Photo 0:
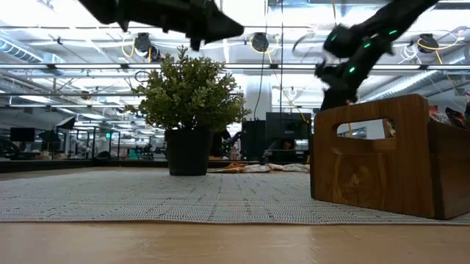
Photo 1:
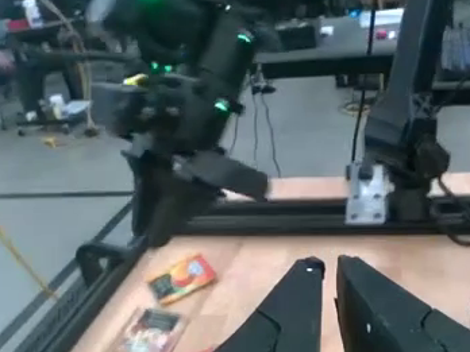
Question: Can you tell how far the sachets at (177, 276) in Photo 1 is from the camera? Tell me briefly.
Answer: Somewhere near 55.3 centimeters.

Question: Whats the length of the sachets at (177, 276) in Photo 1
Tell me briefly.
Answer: Roughly 7.5 centimeters.

